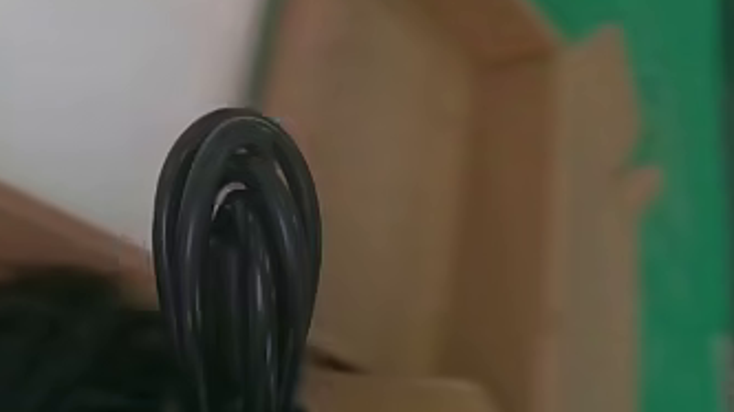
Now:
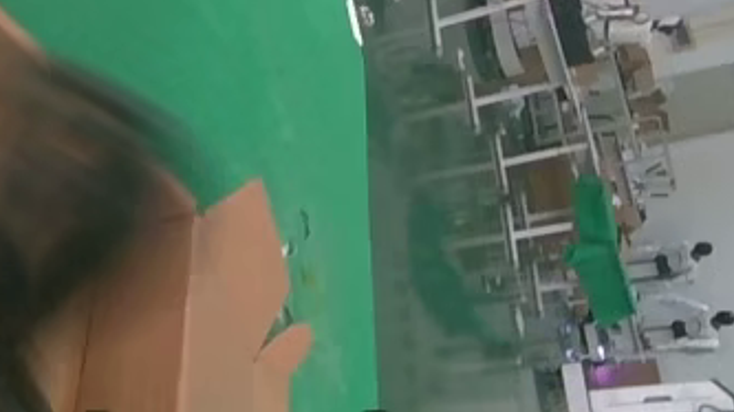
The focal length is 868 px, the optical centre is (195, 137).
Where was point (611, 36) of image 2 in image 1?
out of view
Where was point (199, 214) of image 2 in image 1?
[567, 52]
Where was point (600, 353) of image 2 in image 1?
out of view
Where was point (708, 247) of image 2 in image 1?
out of view
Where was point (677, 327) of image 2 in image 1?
out of view
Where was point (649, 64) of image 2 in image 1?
out of view
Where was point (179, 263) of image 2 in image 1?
[552, 88]
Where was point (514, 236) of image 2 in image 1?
out of view
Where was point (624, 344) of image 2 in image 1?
out of view
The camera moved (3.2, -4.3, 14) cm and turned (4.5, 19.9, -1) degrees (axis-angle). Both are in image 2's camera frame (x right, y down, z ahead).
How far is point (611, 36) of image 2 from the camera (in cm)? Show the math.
Match in image 1: out of view, so can't triangulate
Depth by eye ≈ 558.2 cm
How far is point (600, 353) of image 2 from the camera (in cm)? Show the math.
Match in image 1: out of view, so can't triangulate
Depth by eye ≈ 529.5 cm
